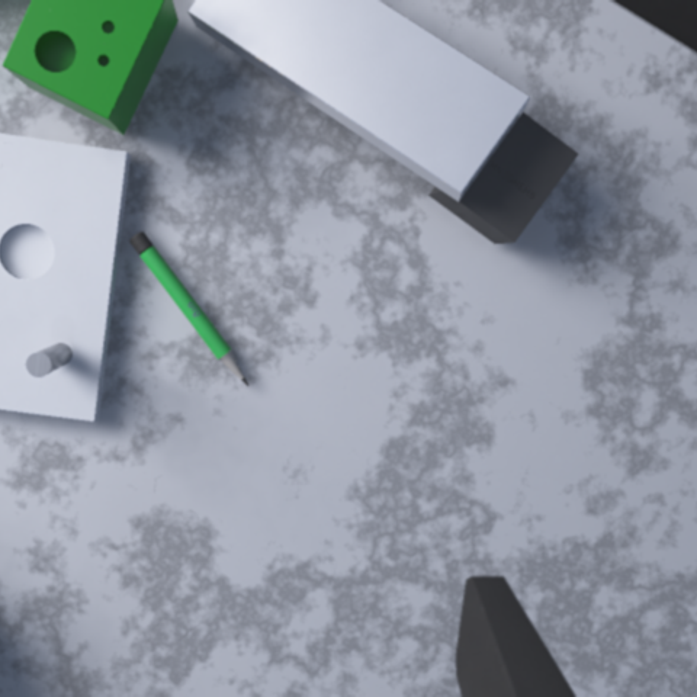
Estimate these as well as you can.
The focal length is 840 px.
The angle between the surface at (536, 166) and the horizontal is 0°.
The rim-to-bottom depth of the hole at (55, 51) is 0.4 in.
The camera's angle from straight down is 9°.
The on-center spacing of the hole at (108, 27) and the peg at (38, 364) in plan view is 6.1 in.
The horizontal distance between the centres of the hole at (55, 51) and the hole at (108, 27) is 1.0 in.
